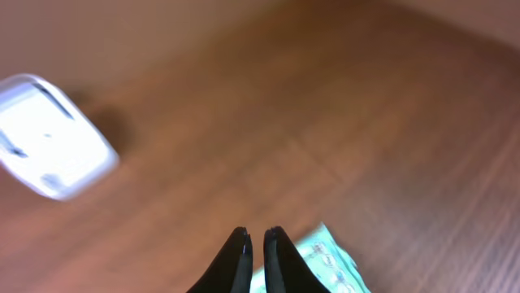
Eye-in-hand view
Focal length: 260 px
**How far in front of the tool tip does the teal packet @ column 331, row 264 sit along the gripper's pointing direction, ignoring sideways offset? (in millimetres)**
109 millimetres.

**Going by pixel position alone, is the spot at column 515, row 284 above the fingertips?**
No.

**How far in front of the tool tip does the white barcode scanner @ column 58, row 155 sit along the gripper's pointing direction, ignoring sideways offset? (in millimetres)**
192 millimetres.

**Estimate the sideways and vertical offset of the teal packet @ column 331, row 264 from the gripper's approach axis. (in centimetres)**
6.9 centimetres right / 14.2 centimetres down.

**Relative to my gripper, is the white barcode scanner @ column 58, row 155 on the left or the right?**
Left.

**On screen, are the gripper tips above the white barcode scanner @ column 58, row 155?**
No.

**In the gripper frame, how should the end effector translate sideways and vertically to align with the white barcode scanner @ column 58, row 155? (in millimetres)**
230 millimetres left / 66 millimetres down.

